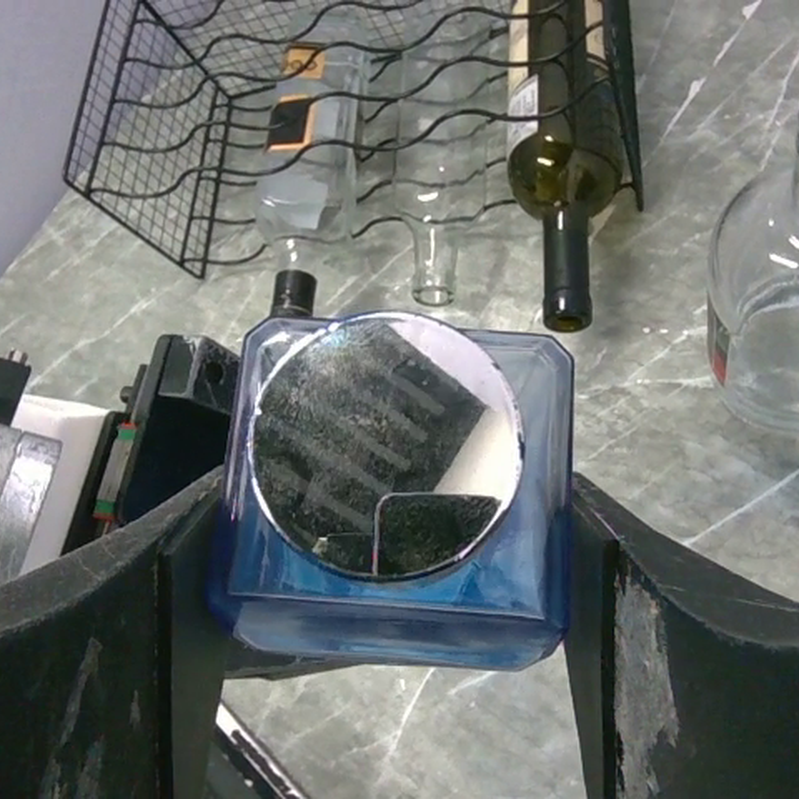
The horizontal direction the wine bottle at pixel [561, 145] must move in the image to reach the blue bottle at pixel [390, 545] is left.
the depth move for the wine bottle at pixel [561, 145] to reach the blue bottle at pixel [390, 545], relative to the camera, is closer
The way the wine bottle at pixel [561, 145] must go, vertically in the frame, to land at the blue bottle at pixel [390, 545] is down.
